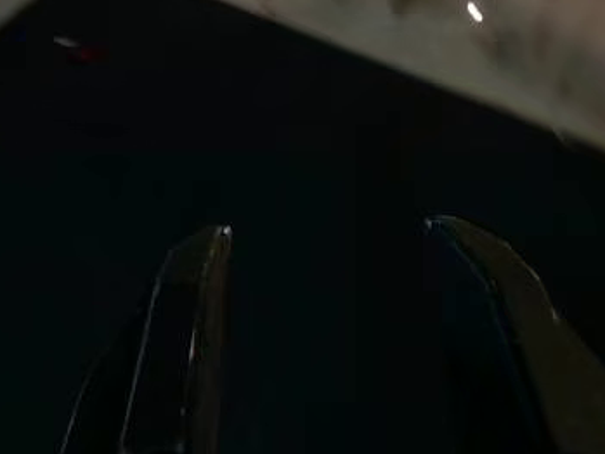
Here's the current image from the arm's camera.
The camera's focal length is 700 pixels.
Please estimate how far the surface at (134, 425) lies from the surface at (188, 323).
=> 0.013 metres
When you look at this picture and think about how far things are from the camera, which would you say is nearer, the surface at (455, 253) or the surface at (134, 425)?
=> The surface at (134, 425)
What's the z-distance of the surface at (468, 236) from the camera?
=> 0.096 metres
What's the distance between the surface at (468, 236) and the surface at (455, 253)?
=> 0.003 metres
